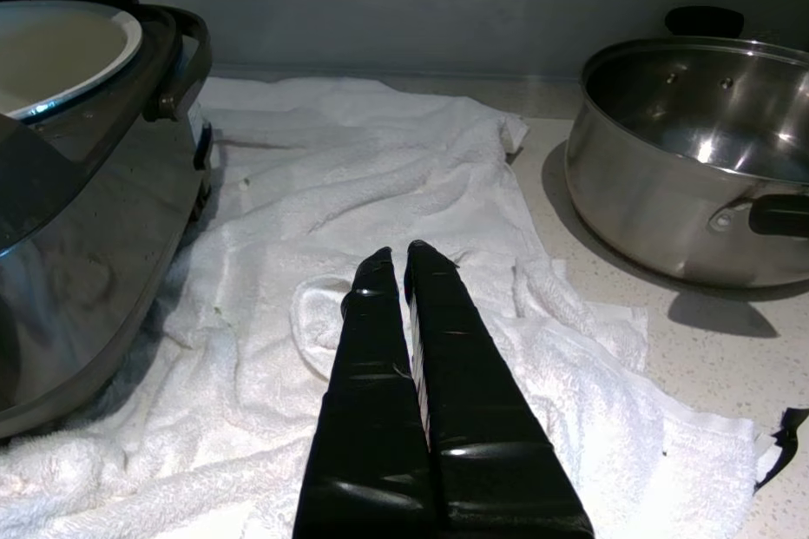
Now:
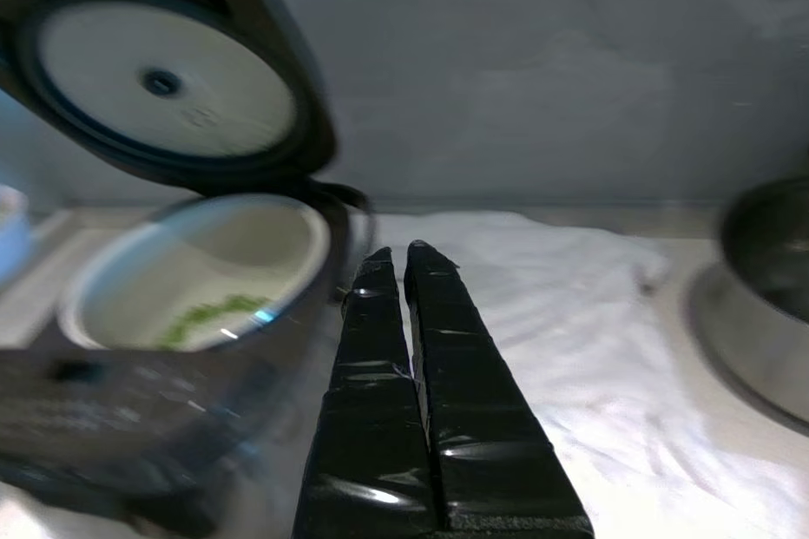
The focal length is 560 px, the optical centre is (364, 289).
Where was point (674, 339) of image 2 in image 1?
[535, 200]
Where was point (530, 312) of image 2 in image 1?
[392, 172]
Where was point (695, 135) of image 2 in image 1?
[558, 12]
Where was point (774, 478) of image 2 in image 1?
[627, 320]
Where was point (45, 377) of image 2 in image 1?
out of view
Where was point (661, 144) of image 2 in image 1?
[525, 20]
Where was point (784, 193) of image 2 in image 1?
[643, 51]
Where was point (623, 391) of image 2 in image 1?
[485, 246]
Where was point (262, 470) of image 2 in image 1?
[37, 290]
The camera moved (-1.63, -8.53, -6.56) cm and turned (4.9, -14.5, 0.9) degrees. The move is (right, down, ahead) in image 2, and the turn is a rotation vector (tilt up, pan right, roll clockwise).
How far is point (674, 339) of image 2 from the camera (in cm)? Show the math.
Match in image 1: (535, 200)
Lens distortion: small
Corrected for the turn = (535, 200) rotated by (-4.9, 14.5, -0.9) degrees = (703, 237)
Shift in y = 237 - 339 = -102 px
Pixels from centre = 237 - 289 = -52 px
Depth = (focal length * move down - pixels from centre * move ahead) / shift = (560 * (-8.53) - (-52) * (-6.56)) / (-102) = (-4776.8 - 341.12) / (-102) = -5117.92 / (-102) = 50.2 cm
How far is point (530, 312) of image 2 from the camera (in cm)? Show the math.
Match in image 1: (392, 172)
Lens distortion: small
Corrected for the turn = (392, 172) rotated by (-4.9, 14.5, -0.9) degrees = (536, 216)
Shift in y = 216 - 312 = -96 px
Pixels from centre = 216 - 289 = -73 px
Depth = (focal length * move down - pixels from centre * move ahead) / shift = (560 * (-8.53) - (-73) * (-6.56)) / (-96) = (-4776.8 - 478.88) / (-96) = -5255.68 / (-96) = 54.7 cm
